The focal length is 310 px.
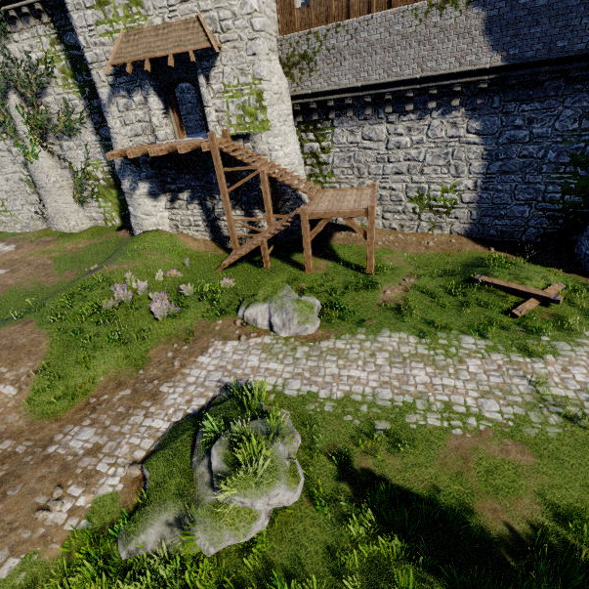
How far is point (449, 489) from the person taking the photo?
22.5 feet

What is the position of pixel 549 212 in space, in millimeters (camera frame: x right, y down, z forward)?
(11992, -3848, 14919)

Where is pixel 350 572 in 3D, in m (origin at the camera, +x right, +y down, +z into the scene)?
(1.03, 5.18, 5.73)

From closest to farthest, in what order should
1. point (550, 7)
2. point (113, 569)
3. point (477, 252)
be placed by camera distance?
point (113, 569), point (550, 7), point (477, 252)

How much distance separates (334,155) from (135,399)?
15926 mm

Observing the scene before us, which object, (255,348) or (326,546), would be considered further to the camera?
(255,348)

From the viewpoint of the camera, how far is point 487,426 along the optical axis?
26.4 ft

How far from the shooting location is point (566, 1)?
11.4 m

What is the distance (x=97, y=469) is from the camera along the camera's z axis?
26.1 feet

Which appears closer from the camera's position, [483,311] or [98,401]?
[98,401]

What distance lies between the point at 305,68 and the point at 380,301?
12.6 meters

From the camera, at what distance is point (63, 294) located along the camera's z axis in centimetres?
1407

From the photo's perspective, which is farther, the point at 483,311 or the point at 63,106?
the point at 63,106

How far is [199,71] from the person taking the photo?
15.6 metres

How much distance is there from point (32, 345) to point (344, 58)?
60.6ft

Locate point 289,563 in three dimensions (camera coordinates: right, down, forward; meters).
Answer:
(-0.10, 5.23, 5.99)

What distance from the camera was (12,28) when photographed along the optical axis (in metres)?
19.3

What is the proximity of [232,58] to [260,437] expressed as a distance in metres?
16.7

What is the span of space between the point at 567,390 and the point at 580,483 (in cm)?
285

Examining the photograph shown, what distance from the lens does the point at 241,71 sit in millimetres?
15254

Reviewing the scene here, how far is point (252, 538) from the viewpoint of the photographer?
6.42 m

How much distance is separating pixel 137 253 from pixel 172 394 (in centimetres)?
1077

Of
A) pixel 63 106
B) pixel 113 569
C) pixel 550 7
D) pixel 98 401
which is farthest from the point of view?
pixel 63 106
